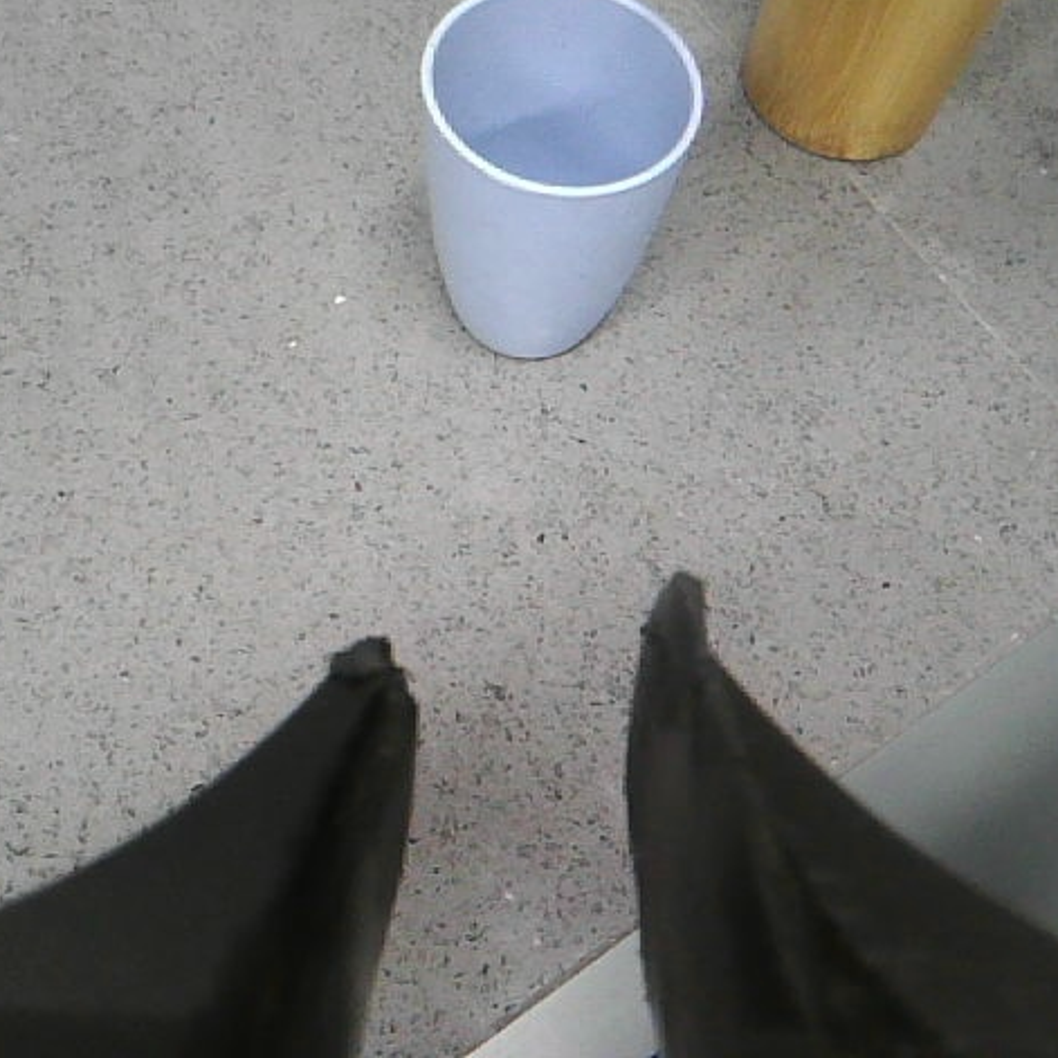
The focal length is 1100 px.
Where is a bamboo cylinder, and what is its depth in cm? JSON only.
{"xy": [854, 59], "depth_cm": 40.3}
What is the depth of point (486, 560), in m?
0.355
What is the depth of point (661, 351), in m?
0.397
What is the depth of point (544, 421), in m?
0.379
